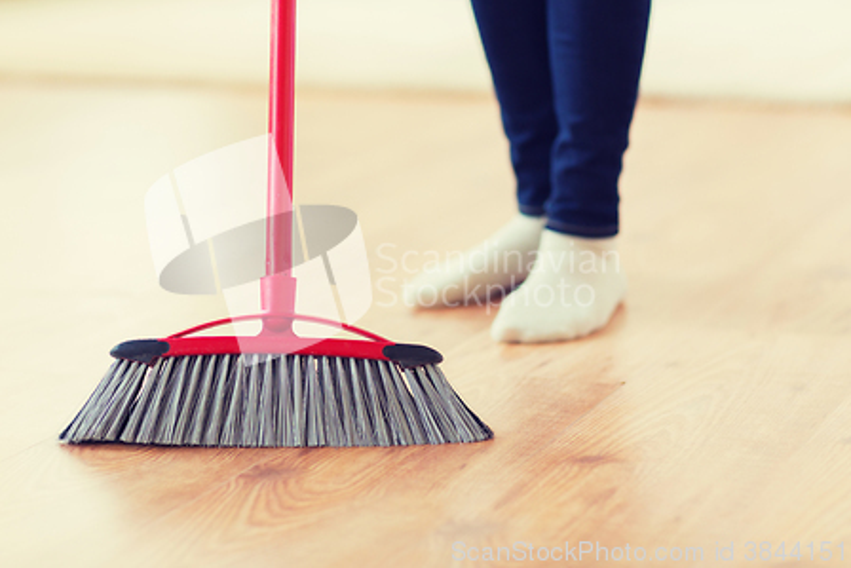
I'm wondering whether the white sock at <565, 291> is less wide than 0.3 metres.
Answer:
yes
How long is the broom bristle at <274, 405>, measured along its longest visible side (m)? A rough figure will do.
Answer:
It's 0.4 metres long.
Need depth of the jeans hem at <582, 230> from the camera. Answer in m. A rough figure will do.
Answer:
I'd say 1.7 metres.
